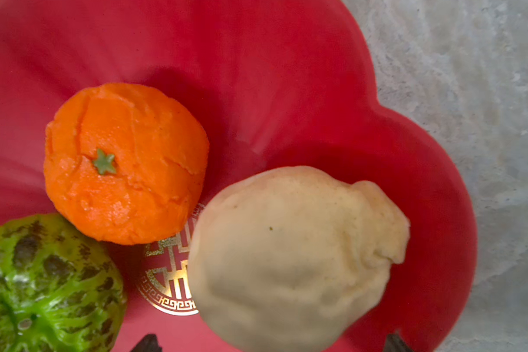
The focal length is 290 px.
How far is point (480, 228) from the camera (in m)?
0.152
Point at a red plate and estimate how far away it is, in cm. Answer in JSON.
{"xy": [272, 17], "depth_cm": 11.9}
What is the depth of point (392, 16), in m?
0.156
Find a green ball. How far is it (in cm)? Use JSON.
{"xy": [11, 318], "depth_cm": 10.8}
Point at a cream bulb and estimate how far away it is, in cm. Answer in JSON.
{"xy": [291, 261], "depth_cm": 10.2}
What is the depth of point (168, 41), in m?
0.136
